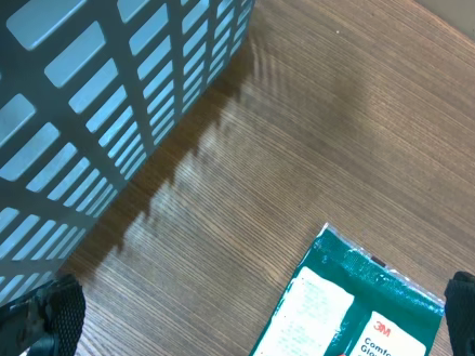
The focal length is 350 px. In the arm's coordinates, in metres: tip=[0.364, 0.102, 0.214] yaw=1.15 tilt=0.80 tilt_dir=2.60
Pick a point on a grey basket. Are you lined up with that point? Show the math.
Grey basket: pixel (73, 60)
Going straight down, the gripper lands at: (232, 291)
Gap right in the image ≈ -0.070 m
Gap up in the image ≈ 0.079 m
Image right, in the arm's axes = (cos(yaw), sin(yaw)) = (cos(1.15), sin(1.15)) = (0.408, 0.913)
Image up, in the arm's axes = (-sin(yaw), cos(yaw)) = (-0.913, 0.408)
Move = gap right × image right + gap up × image up = -0.070 × (0.408, 0.913) + 0.079 × (-0.913, 0.408) = (-0.101, -0.032) m
Goal = tip + move = (0.364, 0.102) + (-0.101, -0.032) = (0.263, 0.070) m
Length of the move = √((-0.101)² + (-0.032)²) = 0.106 m
Lined up (within 0.02 m)? 0.106 ≥ 0.02, so no
